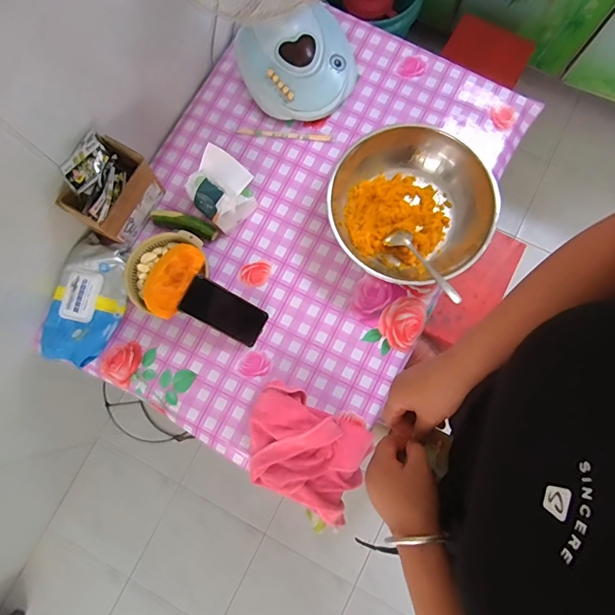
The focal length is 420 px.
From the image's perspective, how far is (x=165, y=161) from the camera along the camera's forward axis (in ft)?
2.838

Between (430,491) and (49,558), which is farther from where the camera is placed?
(49,558)

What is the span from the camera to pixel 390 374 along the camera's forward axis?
2.606ft

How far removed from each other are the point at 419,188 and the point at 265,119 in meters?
0.357

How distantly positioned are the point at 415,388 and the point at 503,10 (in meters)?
1.368

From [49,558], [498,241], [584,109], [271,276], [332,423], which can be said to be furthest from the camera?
[584,109]

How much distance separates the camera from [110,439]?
1302mm

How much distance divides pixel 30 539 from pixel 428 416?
51.63 inches

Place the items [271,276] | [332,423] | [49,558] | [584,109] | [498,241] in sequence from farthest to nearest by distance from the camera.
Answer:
[584,109] → [49,558] → [498,241] → [271,276] → [332,423]

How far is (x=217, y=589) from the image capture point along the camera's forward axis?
1.215 meters

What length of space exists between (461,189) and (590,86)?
992mm

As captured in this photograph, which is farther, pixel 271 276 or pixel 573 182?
pixel 573 182

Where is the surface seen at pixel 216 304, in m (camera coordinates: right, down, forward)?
(-0.166, -0.006, 0.756)

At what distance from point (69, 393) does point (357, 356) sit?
92.8 cm

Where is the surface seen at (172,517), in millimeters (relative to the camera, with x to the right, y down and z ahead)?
(-412, 640, 1270)

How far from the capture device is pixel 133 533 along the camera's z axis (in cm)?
124.0

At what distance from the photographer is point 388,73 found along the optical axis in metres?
0.906

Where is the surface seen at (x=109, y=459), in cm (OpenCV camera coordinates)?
(-61.5, 47.1, 128.7)

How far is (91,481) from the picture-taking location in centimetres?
124.9

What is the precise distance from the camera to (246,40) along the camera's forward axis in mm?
896

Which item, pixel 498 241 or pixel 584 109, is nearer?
pixel 498 241

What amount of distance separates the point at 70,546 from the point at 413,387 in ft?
4.153

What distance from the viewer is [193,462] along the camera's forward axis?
1245mm
